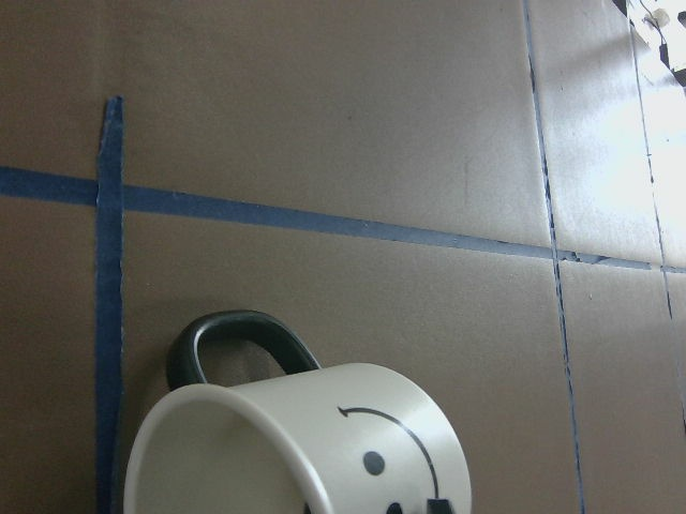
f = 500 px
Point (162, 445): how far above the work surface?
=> Its height is 2.8 cm.
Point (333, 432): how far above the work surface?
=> Its height is 8.3 cm.
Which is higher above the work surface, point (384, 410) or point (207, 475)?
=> Point (384, 410) is higher.
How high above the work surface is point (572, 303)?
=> It's 0.0 cm up.
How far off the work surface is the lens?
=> The camera is at 19.1 cm.
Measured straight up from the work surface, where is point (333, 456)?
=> Its height is 8.7 cm.
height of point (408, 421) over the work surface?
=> It's 8.2 cm up.
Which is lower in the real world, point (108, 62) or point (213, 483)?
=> Point (108, 62) is lower.
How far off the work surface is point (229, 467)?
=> It's 3.4 cm up.
